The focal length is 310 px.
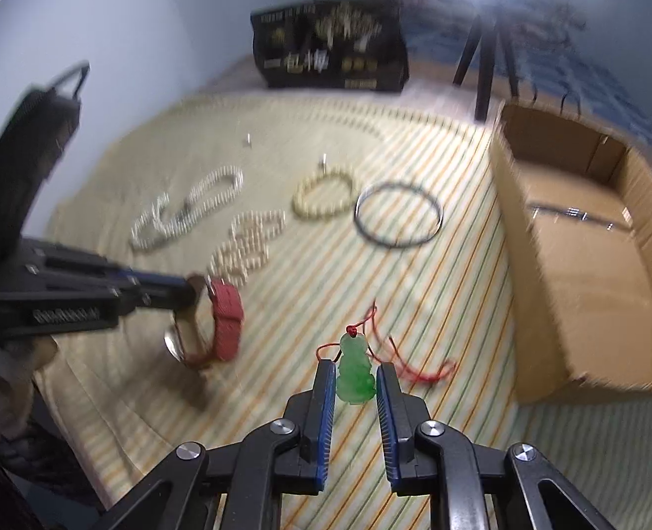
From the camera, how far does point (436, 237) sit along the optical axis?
0.216 m

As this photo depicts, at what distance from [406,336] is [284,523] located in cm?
13.4

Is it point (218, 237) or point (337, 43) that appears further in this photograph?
point (337, 43)

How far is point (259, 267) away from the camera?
0.226 meters

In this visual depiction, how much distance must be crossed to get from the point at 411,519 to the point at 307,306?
14.6 cm

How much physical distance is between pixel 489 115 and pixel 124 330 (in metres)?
0.480

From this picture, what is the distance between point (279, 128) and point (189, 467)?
1.203 feet

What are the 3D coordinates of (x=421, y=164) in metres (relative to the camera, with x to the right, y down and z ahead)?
(0.089, -0.098, 0.272)

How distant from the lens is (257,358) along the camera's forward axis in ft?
0.603

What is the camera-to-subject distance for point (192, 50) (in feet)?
1.574

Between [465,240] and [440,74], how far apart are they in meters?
0.402

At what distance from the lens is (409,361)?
167 millimetres

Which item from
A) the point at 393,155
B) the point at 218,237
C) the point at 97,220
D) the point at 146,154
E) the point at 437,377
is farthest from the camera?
the point at 146,154

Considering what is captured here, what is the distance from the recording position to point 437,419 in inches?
5.67

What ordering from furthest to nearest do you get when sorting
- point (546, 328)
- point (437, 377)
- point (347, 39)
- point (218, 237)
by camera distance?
point (347, 39) > point (218, 237) > point (437, 377) > point (546, 328)

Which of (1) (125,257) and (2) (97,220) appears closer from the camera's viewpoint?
(1) (125,257)

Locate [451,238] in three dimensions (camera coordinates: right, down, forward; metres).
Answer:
(0.093, -0.020, 0.213)

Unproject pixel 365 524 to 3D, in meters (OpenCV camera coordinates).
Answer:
(0.018, 0.135, 0.116)

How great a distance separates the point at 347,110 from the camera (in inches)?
14.01

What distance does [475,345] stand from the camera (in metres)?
0.164

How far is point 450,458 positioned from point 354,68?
18.09 inches

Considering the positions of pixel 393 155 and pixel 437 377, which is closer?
pixel 437 377

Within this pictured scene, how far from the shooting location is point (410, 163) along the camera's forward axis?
27.4 centimetres
